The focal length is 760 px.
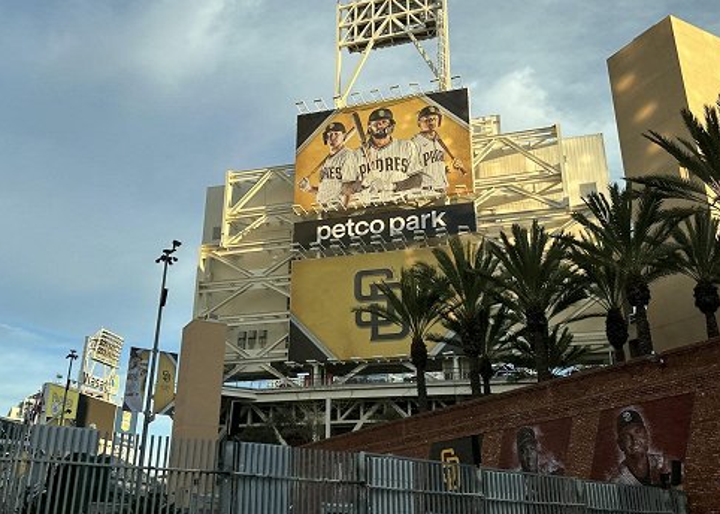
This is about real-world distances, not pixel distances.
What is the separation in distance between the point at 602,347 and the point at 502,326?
17157 millimetres

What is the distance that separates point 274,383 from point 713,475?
43.7m

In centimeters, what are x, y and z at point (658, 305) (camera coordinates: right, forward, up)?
(1386, 3588, -225)

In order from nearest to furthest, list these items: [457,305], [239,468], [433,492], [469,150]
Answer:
1. [239,468]
2. [433,492]
3. [457,305]
4. [469,150]

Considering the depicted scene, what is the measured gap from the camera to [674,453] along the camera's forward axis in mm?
20934

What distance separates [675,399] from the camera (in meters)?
21.3

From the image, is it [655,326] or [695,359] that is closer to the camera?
[695,359]

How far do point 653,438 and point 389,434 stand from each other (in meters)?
14.9

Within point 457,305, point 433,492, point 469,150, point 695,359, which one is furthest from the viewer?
point 469,150

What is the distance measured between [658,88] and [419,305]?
1616 cm

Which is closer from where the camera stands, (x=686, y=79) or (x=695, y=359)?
(x=695, y=359)

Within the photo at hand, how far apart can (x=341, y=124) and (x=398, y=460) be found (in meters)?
50.7

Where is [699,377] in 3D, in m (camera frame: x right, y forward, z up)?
(9.09, 20.73, -3.21)

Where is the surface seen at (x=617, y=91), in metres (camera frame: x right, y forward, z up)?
(13.62, 40.47, 8.75)

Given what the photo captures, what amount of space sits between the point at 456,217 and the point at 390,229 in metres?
5.16

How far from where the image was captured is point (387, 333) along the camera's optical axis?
2232 inches

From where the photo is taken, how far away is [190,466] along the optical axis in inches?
511

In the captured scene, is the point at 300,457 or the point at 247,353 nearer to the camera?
the point at 300,457

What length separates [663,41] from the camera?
38.6 metres

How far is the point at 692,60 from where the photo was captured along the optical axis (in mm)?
38125

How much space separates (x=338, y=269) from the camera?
195 ft

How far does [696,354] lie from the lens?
20.9 m

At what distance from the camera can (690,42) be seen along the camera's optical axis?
1521 inches
